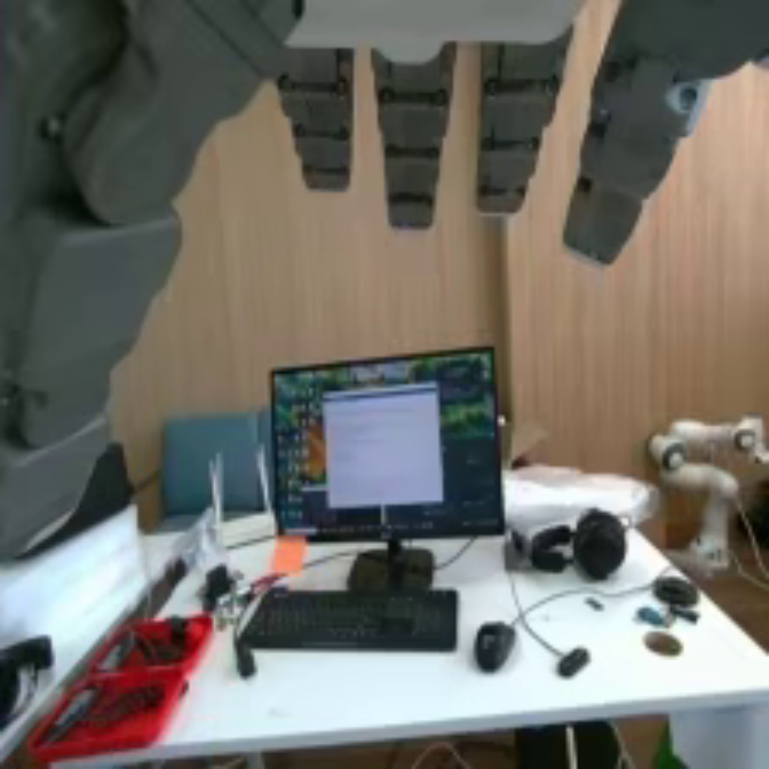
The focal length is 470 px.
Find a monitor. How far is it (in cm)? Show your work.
Position in the image: (386, 451)
Endpoints: (275, 478), (494, 464)
Size in the image = sqrt((494 - 275)^2 + (478 - 464)^2) = 219 px
Physical size: about 52.5 cm
Depth = focal length * physical size / size in the image = 470 * 52.5 / 219 = 112.7 cm
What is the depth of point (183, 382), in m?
2.720
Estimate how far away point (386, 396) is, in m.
1.107
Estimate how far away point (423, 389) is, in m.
1.091
